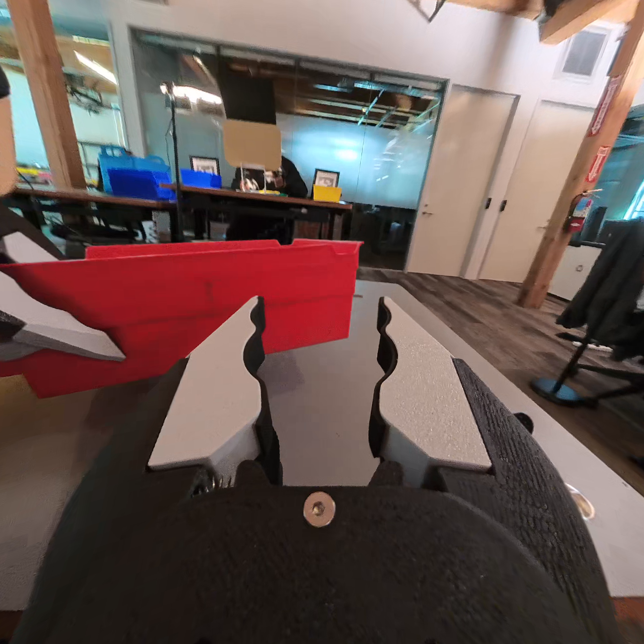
Please compare pixel (228, 20) and pixel (640, 449) and say which is nearer to the camera.
Pixel (640, 449).
What's the length of the vector from pixel (213, 180) to pixel (561, 164), in feet?
15.5 ft.
Please report the distance between the lens and pixel (161, 23). Give it in feet.
9.7 ft.
Pixel (561, 164): more than 7.6 ft from the lens or not? Write 1 for yes and 0 for no.
1
